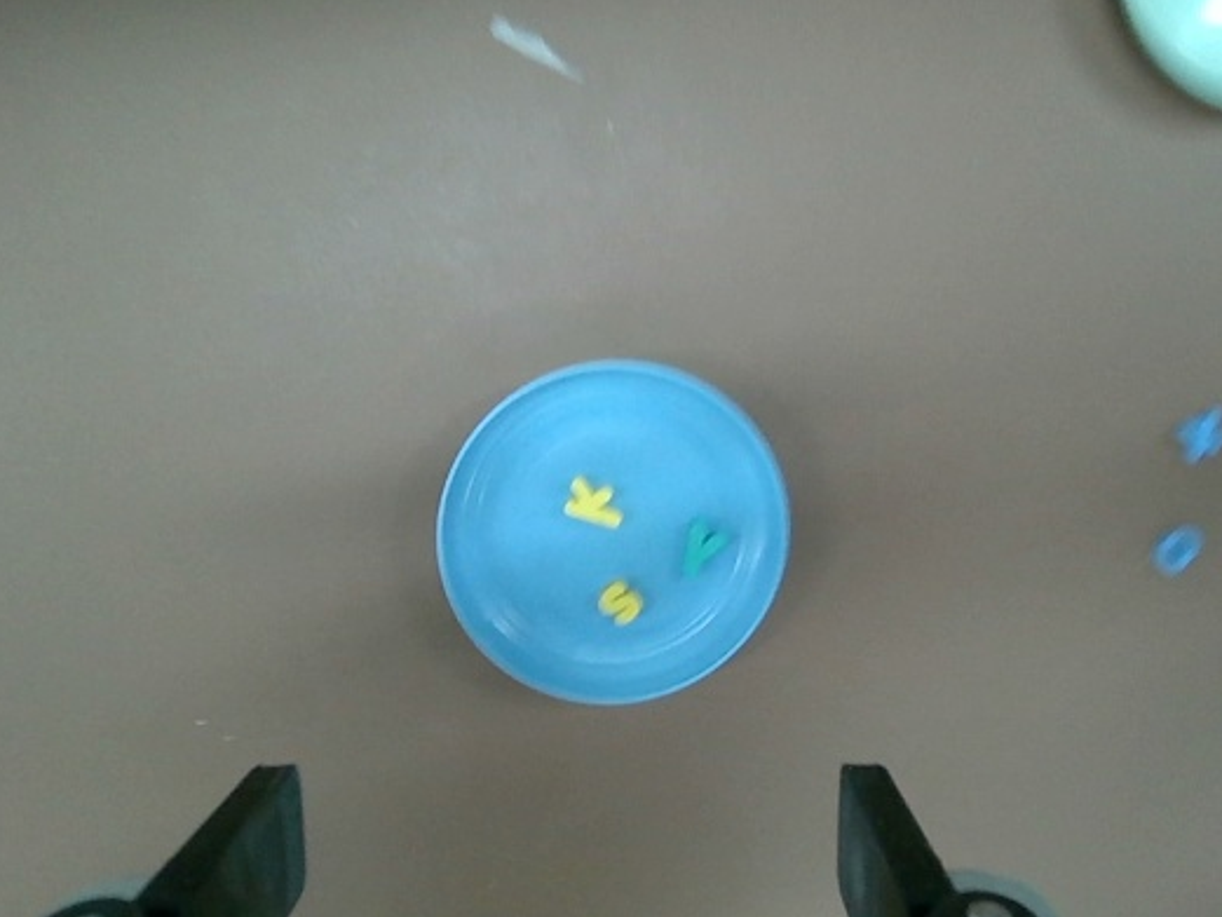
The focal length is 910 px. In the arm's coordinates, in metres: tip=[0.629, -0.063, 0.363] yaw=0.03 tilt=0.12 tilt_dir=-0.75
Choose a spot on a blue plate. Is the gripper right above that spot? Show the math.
Blue plate: at (615, 512)
Going straight down, the gripper lands at: (558, 443)
Gap right in the picture ≈ 0.032 m
Gap up in the picture ≈ -0.042 m
Picture right, in the arm's axes = (cos(yaw), sin(yaw)) = (cos(0.03), sin(0.03)) = (1.000, 0.030)
Picture up, in the arm's axes = (-sin(yaw), cos(yaw)) = (-0.030, 1.000)
Move = gap right * picture right + gap up * picture up = 0.032 * (1.000, 0.030) + (-0.042) * (-0.030, 1.000) = (0.033, -0.041) m
Goal = tip + move = (0.629, -0.063) + (0.033, -0.041) = (0.662, -0.104) m
Length of the move = sqrt(0.033^2 + (-0.041)^2) = 0.053 m
Lined up (within 0.02 m)? 0.053 >= 0.02, so no
